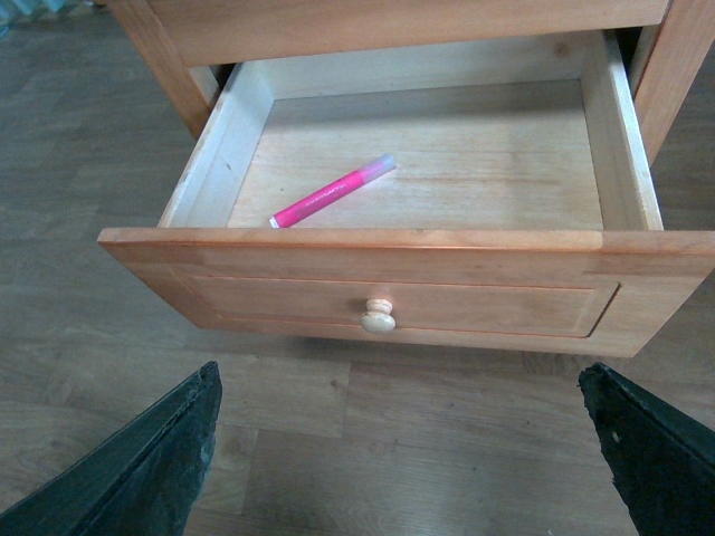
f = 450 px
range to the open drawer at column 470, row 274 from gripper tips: 0.179 meters
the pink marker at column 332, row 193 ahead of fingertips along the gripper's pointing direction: 0.323 meters
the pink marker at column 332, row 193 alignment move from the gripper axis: left 0.033 meters, then down 0.074 meters
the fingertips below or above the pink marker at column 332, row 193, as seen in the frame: below
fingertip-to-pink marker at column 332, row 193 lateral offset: left 0.033 meters
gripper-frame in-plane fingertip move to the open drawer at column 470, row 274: right 0.059 meters, then down 0.064 meters
